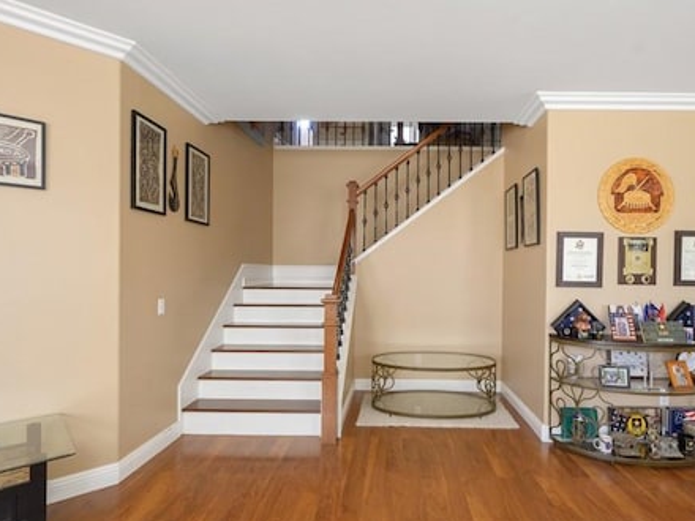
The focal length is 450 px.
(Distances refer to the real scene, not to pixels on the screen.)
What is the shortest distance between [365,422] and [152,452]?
1.76m

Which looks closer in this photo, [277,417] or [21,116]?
[21,116]

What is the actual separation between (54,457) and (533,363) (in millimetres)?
3513

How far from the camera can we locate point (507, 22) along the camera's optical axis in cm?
259

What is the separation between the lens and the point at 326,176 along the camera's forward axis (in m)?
6.41

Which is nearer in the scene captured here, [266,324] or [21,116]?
[21,116]

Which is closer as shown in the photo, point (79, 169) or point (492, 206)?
point (79, 169)

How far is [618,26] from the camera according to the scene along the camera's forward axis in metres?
2.55

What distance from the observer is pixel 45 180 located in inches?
116

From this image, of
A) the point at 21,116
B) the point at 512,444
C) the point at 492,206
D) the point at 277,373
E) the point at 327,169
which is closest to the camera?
the point at 21,116

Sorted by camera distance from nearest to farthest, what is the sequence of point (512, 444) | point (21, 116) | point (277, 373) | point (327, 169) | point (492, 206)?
point (21, 116)
point (512, 444)
point (277, 373)
point (492, 206)
point (327, 169)

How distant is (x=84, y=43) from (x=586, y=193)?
375 cm

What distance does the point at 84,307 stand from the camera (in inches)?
120

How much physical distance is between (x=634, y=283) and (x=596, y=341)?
28.1 inches

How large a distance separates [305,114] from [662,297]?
3551 mm

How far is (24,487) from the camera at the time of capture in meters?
2.25

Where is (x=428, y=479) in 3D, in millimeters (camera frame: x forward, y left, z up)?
(3013, -563, -1495)

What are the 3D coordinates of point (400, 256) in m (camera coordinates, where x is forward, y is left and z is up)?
(5.38, -0.65, 0.04)

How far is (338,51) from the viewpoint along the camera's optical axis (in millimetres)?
3063

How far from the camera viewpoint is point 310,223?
643 centimetres

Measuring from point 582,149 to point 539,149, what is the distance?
385mm

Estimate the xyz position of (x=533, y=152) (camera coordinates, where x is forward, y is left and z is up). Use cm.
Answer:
(414, -176, 102)

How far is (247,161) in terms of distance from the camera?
18.4 ft
